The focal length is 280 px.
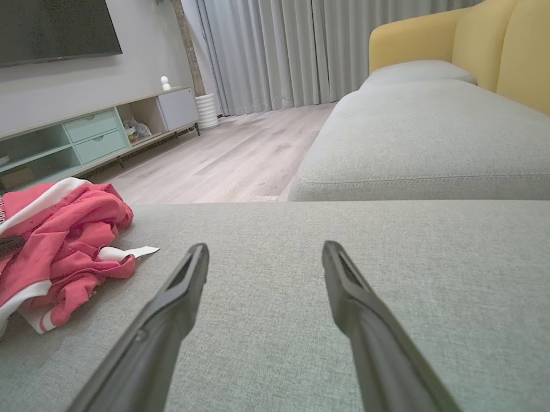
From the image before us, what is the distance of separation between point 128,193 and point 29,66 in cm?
117.0

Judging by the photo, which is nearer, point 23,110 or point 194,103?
point 23,110

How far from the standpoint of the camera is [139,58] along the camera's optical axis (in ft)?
8.98

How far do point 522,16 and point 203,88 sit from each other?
289.5cm

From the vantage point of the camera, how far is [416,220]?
29.5 centimetres

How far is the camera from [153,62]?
2.90m

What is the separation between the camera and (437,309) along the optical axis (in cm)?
18.3

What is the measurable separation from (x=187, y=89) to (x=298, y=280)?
3009 mm

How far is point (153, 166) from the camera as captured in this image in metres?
2.25

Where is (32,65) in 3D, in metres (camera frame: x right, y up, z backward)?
(-1.666, 0.973, -1.880)

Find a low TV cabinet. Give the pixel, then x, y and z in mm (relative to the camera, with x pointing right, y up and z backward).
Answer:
[67, 142], at (-1375, 422, -1821)

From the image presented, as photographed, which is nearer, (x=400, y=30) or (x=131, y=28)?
(x=400, y=30)

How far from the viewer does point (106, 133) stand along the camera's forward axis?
2.06 meters

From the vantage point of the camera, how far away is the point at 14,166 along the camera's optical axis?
1.58 m

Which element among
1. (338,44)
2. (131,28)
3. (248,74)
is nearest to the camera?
(131,28)

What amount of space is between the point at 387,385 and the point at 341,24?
372.5 centimetres

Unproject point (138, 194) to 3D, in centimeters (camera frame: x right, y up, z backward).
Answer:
(-83.8, 7.2, -170.2)

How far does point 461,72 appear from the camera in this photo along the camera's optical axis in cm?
148.6
